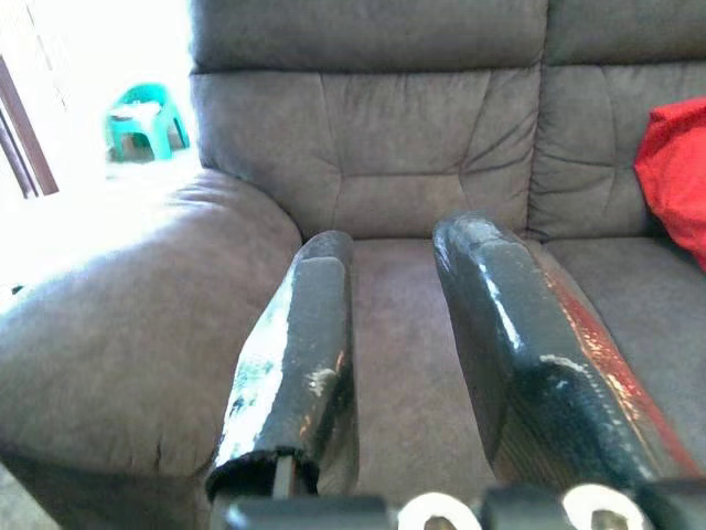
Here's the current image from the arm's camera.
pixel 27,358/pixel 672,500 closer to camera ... pixel 672,500
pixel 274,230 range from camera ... 0.782 meters
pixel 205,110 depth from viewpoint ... 0.846 meters
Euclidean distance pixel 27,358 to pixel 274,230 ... 0.433 meters
